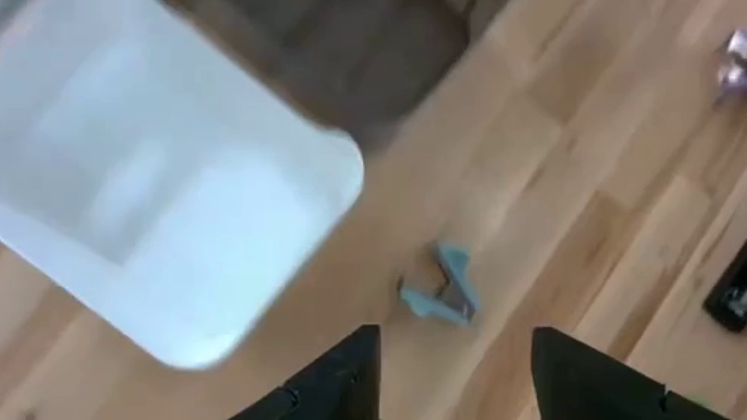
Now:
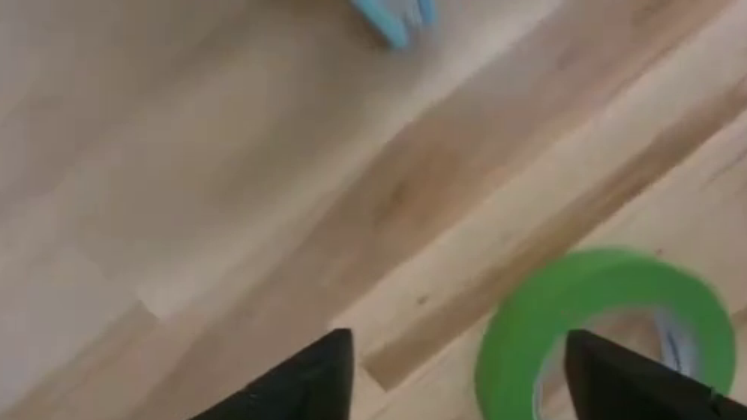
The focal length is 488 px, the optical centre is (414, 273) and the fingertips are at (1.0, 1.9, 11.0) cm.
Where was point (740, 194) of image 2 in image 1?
[694, 330]
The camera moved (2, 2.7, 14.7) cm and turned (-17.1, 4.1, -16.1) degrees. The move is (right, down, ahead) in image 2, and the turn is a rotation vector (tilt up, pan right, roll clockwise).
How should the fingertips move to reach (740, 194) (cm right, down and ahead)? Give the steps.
Same point in image 1: (694, 330)
Lens distortion: small
Corrected for the turn = (694, 330) rotated by (17.1, -4.1, 16.1) degrees = (641, 253)
Parallax in x = 641 - 740 = -99 px
Pixels from centre = 641 - 414 = 227 px
Depth = (focal length * move right - pixels from centre * move ahead) / parallax = (488 * 2 - 227 * 14.7) / (-99) = (976 - 3336.9) / (-99) = -2360.9 / (-99) = 23.8 cm
Right of the camera: about 16.1 cm
Down from the camera: about -3.9 cm
Offset = (right, down, depth) - fingertips = (16.1, -3.9, 23.8) - (1.0, 1.9, 11.0) = (15.1, -5.8, 12.8) cm
If I closed now, would that point be between the fingertips? no
